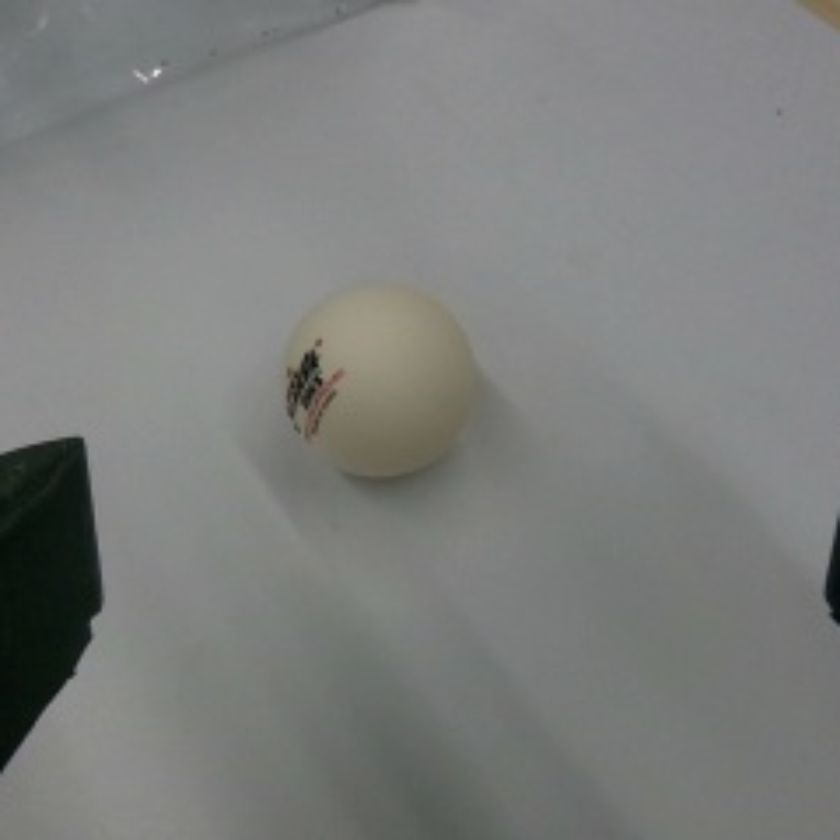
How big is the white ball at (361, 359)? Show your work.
Physical size ≈ 3.7 cm
Endpoints: (314, 313), (448, 446)
Size in pixels = √((448 - 314)² + (446 - 313)²) = 189 px
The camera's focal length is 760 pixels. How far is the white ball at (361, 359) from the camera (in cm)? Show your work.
Depth = focal length × physical size / size in pixels = 760 × 3.7 / 189 = 14.9 cm
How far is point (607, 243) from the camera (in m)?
0.203
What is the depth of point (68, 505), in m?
0.079
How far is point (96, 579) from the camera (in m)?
0.084
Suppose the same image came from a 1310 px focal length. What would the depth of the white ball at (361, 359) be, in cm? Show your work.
Depth = focal length × physical size / size in pixels = 1310 × 3.7 / 189 = 25.6 cm
